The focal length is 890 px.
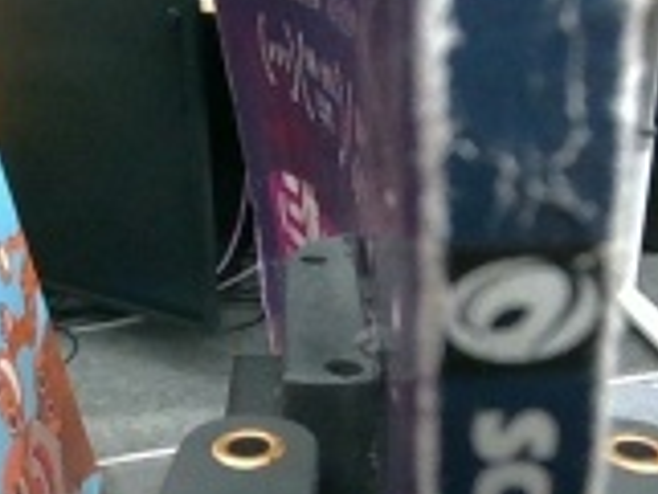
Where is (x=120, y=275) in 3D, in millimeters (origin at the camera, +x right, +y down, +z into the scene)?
(-412, 57, 1743)

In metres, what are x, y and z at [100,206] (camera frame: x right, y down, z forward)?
(-0.440, -0.078, 1.695)

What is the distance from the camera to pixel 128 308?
1.778 meters

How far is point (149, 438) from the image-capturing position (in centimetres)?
155.3

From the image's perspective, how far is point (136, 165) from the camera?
1.585 metres

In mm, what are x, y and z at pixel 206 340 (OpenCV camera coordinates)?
(-259, 198, 1859)

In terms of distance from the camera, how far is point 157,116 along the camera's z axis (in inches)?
59.37

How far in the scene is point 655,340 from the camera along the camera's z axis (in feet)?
5.723

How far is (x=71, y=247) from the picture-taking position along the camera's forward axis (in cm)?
179.9

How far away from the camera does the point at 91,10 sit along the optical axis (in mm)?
1518

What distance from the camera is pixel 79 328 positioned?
1.903 metres

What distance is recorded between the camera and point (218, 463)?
0.236 ft

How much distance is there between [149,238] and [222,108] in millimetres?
293
